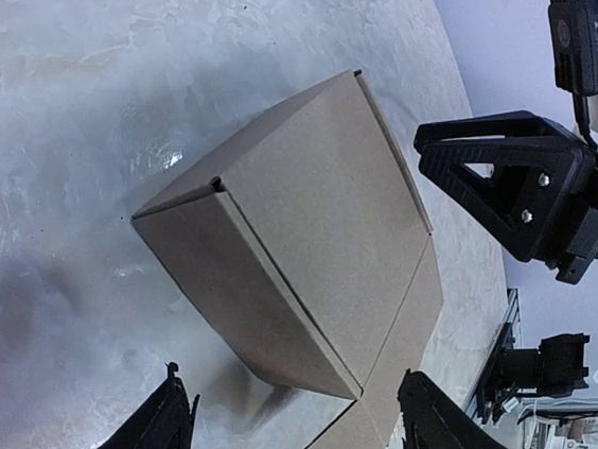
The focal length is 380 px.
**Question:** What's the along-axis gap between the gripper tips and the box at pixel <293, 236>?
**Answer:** 4.4 cm in the pointing direction.

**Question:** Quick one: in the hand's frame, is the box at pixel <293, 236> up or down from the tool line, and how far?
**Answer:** Move the gripper 2.5 cm up.

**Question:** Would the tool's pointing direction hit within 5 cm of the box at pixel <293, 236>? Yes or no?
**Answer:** yes

